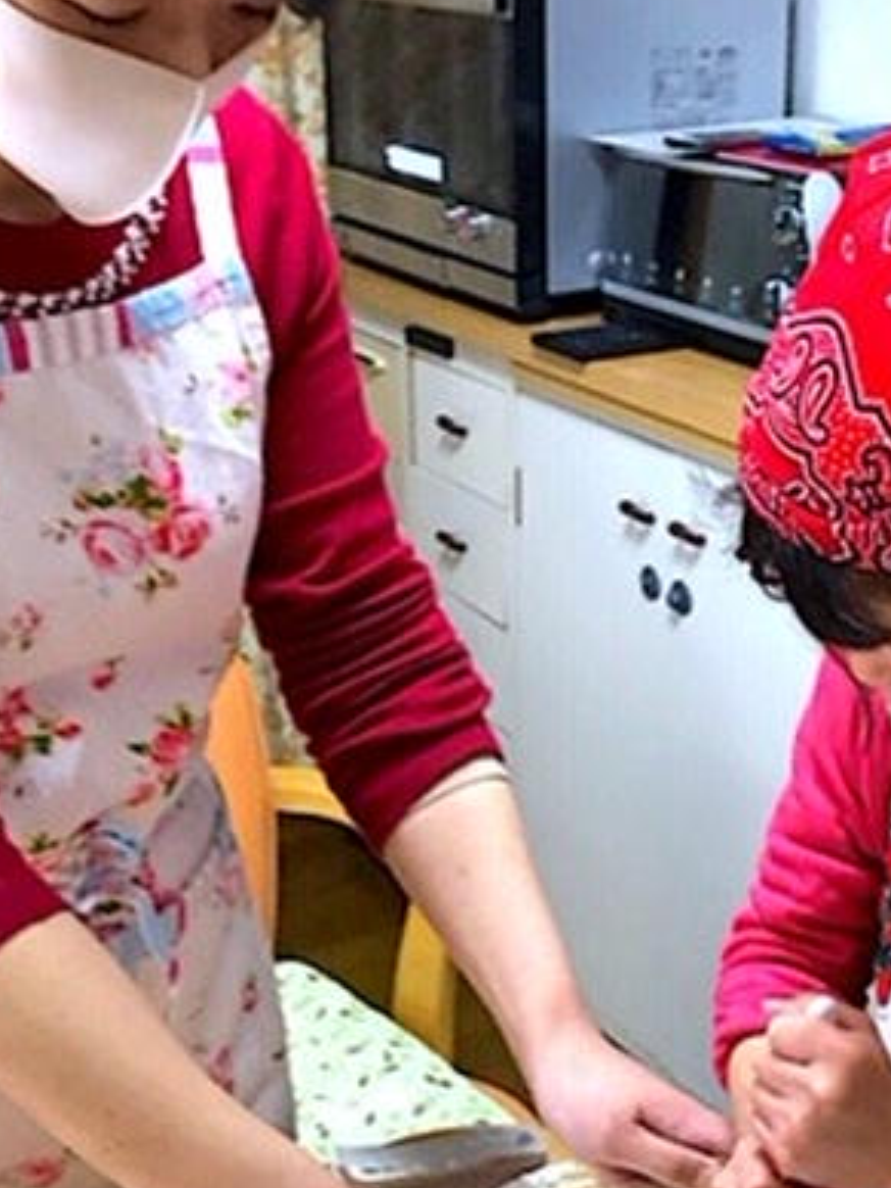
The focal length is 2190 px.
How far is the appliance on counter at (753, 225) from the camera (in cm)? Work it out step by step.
Endpoints: (603, 137), (875, 135)
Physical size: about 30.1 cm
Size in the image = sqrt((875 - 603)^2 + (137 - 135)^2) = 272 px
Distance from the camera = focal length * physical size / size in the image = 2190 * 30.1 / 272 = 242.3 cm
